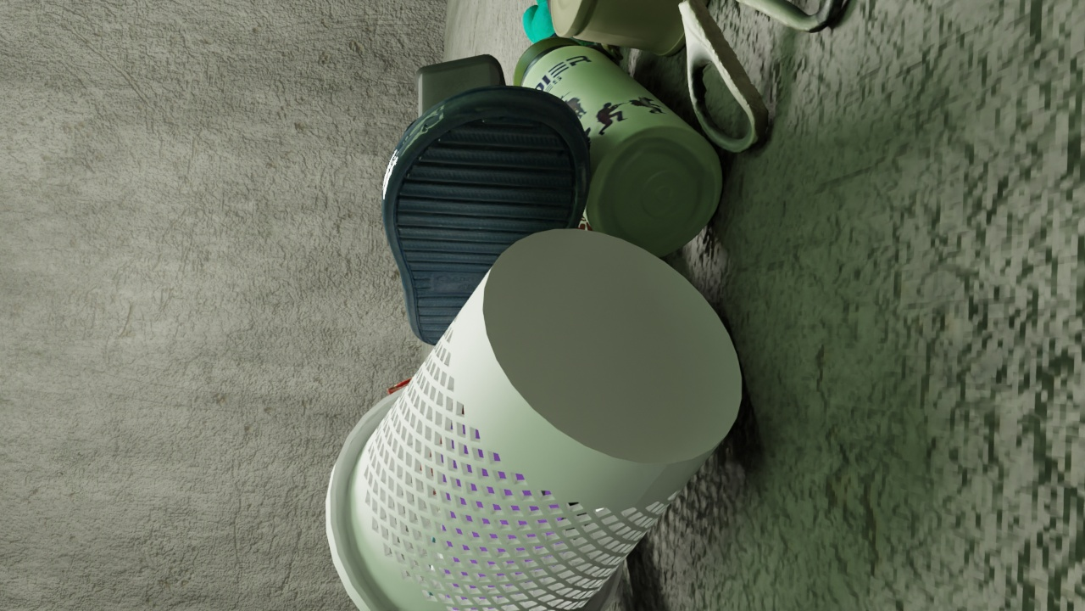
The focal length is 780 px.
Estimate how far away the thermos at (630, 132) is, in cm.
49.9
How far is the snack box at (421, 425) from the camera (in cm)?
84.8
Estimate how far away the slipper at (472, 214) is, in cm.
45.7
